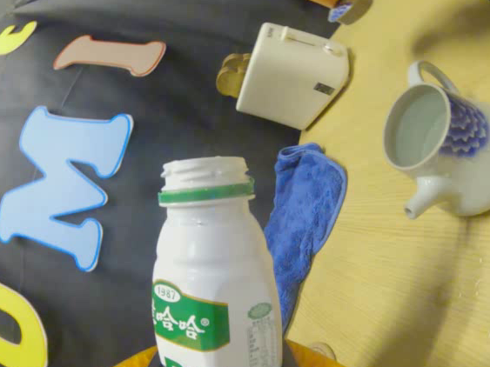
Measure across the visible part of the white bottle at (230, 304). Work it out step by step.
Physical size: about 5.2 cm
Edges: (152, 311), (278, 301)
Size in the image = sqrt((278 - 152)^2 + (311 - 301)^2) = 126 px
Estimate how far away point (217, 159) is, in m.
0.100
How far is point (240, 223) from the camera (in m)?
0.104
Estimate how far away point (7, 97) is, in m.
0.566
